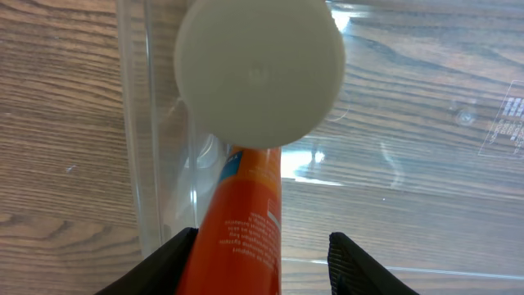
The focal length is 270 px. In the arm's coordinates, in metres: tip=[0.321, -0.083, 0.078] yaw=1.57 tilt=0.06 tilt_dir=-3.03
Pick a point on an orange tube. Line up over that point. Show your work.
Orange tube: pixel (233, 261)
Going straight down, the gripper lands at: (262, 148)
Offset right in the picture ≈ -0.007 m
Offset up in the picture ≈ 0.015 m (measured in the arm's xy plane; from this camera angle, the point appears below the landing spot)
Picture right, in the arm's axes = (cos(yaw), sin(yaw)) = (cos(1.57), sin(1.57)) = (0.001, 1.000)
Picture up, in the arm's axes = (-sin(yaw), cos(yaw)) = (-1.000, 0.001)
Move = offset right * picture right + offset up * picture up = -0.007 * (0.001, 1.000) + 0.015 * (-1.000, 0.001) = (-0.015, -0.007) m
Goal = tip + move = (0.321, -0.083) + (-0.015, -0.007) = (0.306, -0.090) m
Length of the move = sqrt((-0.015)^2 + (-0.007)^2) = 0.017 m
Already lined up (within 0.02 m)? 0.017 < 0.02, so yes
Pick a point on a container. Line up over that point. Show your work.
Container: pixel (403, 174)
Going straight down, the gripper lands at: (262, 148)
Offset right in the picture ≈ 0.096 m
Offset up in the picture ≈ -0.018 m
Picture right, in the arm's axes = (cos(yaw), sin(yaw)) = (cos(1.57), sin(1.57)) = (0.001, 1.000)
Picture up, in the arm's axes = (-sin(yaw), cos(yaw)) = (-1.000, 0.001)
Move = offset right * picture right + offset up * picture up = 0.096 * (0.001, 1.000) + (-0.018) * (-1.000, 0.001) = (0.018, 0.096) m
Goal = tip + move = (0.321, -0.083) + (0.018, 0.096) = (0.339, 0.013) m
Length of the move = sqrt(0.018^2 + 0.096^2) = 0.098 m
Already lined up (within 0.02 m)? 0.098 >= 0.02, so no
